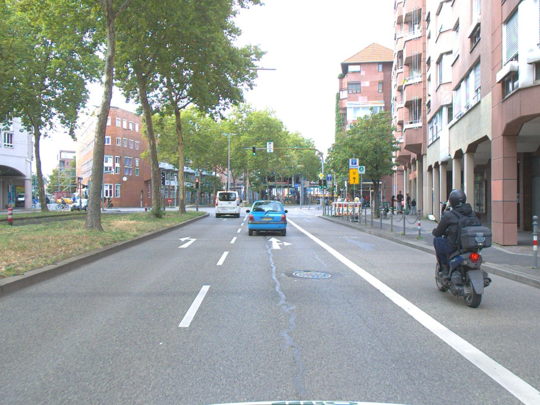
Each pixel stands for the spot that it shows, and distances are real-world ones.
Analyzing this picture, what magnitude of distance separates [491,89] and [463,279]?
12050 millimetres

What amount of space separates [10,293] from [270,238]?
11631 mm

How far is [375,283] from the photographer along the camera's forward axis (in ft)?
31.7

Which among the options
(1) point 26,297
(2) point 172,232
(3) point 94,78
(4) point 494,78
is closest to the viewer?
(1) point 26,297

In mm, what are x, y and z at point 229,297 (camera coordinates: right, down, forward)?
(-613, 1362, 8250)

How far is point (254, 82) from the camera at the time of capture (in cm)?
4298

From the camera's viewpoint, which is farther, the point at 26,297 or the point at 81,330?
the point at 26,297

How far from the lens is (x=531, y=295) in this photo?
876 cm

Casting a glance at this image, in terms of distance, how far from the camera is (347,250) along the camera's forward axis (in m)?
15.7

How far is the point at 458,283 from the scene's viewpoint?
8.35m

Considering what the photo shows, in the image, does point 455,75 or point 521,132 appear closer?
point 521,132

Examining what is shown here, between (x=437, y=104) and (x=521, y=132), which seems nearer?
(x=521, y=132)

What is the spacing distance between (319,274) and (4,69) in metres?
35.4

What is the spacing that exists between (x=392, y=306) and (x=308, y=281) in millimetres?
2454

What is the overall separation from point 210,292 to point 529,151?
18.2 meters

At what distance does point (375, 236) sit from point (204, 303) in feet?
48.3

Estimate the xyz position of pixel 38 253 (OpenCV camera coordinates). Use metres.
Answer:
(-5.21, 1.09, 12.42)

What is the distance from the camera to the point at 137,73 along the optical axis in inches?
1217

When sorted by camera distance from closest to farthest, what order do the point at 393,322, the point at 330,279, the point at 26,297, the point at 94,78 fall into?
the point at 393,322 < the point at 26,297 < the point at 330,279 < the point at 94,78

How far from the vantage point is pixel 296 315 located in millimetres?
7078

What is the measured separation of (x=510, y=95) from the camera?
49.0ft

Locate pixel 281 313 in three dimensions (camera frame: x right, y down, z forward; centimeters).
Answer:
(15, 140, 728)

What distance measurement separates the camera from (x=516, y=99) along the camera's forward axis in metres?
14.4
